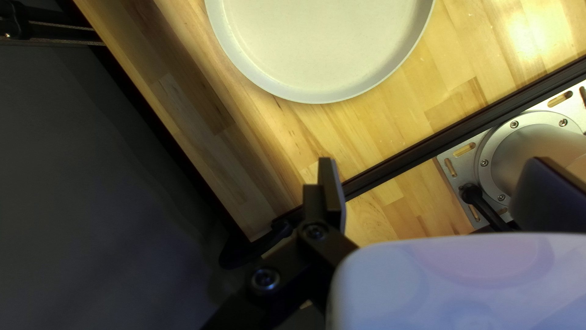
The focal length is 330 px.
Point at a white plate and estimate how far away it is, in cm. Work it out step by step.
Pixel: (320, 45)
Opposite edges: (225, 51), (411, 51)
Span in pixels = 411 - 225 = 186 px
Real span ~ 21.3 cm
Distance from the camera = focal length * real span / span in pixels = 330 * 21.3 / 186 = 37.8 cm
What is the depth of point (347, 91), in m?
0.39
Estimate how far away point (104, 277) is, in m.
0.35
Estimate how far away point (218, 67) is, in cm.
40.0
